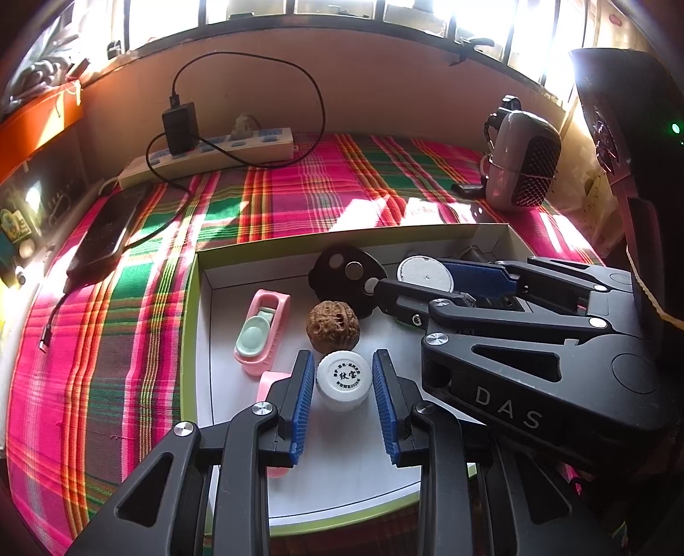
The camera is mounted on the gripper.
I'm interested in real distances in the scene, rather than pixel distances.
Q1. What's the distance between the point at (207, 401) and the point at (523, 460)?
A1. approximately 13.4 cm

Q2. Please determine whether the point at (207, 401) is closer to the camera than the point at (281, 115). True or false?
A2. true

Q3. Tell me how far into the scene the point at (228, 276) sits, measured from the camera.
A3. approximately 15.6 cm

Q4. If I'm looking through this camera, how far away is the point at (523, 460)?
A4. approximately 4.9 cm

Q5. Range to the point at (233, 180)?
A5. approximately 26.1 cm

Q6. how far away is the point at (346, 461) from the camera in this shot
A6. approximately 10.7 cm

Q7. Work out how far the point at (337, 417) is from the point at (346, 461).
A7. approximately 2.3 cm

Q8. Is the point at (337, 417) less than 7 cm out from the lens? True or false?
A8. false

